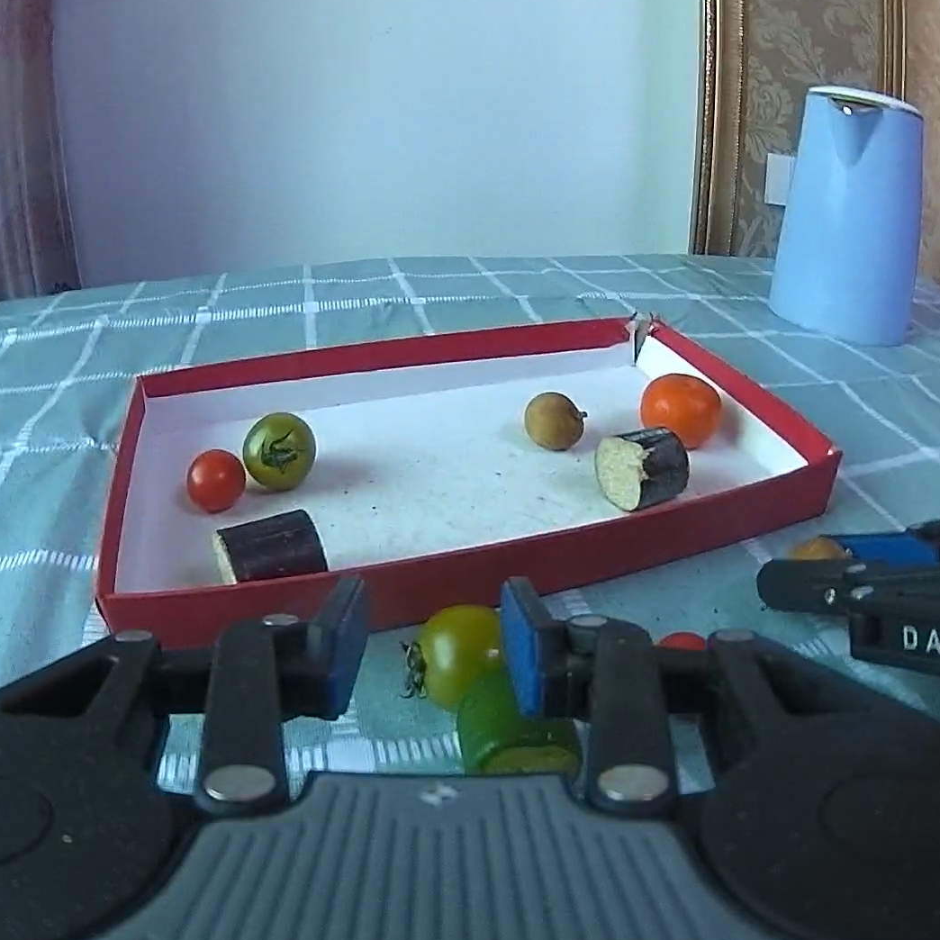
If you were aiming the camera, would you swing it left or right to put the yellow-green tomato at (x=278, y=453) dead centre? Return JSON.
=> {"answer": "left"}
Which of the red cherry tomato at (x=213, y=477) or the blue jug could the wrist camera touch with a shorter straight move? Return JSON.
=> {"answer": "the red cherry tomato"}
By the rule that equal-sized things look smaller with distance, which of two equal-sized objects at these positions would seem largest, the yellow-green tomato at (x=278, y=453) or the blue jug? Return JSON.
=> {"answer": "the yellow-green tomato"}
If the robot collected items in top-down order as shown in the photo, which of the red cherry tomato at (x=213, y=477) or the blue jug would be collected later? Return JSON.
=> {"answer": "the red cherry tomato"}
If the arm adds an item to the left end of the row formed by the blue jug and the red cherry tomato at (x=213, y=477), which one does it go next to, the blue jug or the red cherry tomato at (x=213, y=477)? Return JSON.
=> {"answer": "the red cherry tomato"}
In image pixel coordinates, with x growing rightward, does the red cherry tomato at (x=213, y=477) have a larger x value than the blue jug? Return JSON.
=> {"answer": "no"}
